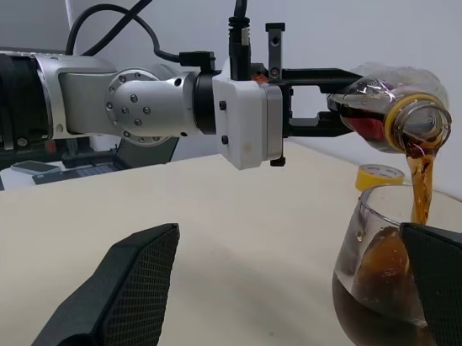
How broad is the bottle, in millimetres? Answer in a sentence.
The bottle is roughly 44 mm across.

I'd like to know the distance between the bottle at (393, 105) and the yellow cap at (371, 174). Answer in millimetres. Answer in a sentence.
The bottle at (393, 105) and the yellow cap at (371, 174) sit about 454 mm from each other.

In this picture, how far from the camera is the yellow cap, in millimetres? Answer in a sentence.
In camera coordinates, the yellow cap has a depth of 594 mm.

